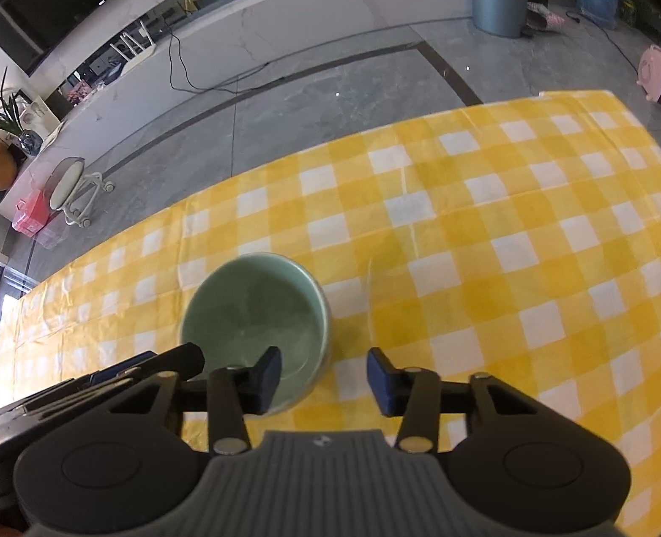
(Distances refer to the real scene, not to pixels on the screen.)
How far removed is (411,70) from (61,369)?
120.3 cm

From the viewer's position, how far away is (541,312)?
0.588 feet

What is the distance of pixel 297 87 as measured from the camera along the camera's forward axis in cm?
102.1

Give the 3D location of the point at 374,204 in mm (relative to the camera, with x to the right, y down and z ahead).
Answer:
(35, -50, 246)

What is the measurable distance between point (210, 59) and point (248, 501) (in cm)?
148.2

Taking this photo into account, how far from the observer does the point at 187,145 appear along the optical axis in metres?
1.06

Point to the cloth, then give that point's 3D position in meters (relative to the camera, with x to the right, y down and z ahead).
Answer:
[498, 249], at (0.121, -0.015, 0.205)

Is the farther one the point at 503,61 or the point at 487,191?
the point at 503,61

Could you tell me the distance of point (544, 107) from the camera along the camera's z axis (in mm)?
243

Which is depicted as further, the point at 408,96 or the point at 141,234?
the point at 408,96

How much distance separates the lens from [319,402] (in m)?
0.20

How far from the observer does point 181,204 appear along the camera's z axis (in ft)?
1.03

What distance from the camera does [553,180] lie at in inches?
8.33

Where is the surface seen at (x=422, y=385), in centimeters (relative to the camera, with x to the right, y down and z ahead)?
(2.7, 3.4, 8.4)

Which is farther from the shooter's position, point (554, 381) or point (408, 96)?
point (408, 96)

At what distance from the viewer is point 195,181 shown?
37.47 inches

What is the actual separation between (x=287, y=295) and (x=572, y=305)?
7.68 inches

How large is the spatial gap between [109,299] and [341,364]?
27.2 centimetres
